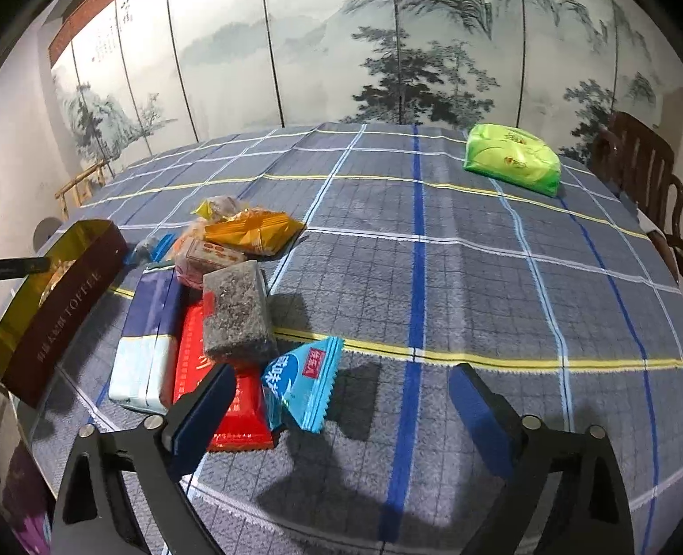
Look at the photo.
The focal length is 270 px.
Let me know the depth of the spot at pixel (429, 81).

about 77.7 centimeters

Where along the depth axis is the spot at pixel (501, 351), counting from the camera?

about 14.3 centimeters

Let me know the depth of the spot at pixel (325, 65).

about 81.0 centimeters

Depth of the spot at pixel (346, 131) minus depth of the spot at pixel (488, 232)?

about 25.5 centimeters

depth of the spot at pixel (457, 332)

about 15.7 centimeters

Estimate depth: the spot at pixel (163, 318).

about 15.8 centimeters

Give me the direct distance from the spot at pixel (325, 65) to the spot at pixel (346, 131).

about 62.4 centimeters

